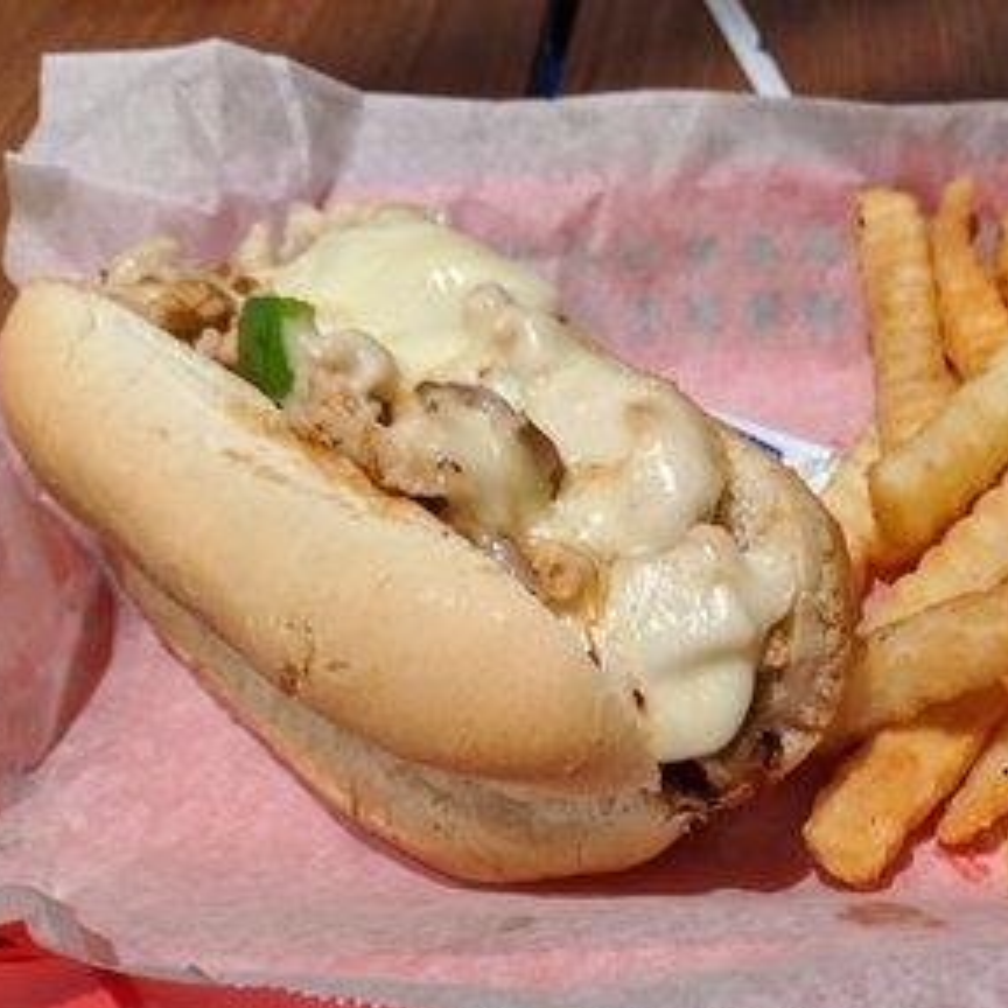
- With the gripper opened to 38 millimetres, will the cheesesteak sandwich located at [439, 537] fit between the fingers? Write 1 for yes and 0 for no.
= 0
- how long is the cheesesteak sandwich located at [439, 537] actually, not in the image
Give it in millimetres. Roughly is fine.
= 152
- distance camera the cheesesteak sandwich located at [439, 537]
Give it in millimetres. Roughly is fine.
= 384
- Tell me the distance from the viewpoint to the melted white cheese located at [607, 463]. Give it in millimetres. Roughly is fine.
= 390
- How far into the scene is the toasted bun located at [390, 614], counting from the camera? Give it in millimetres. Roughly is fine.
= 382
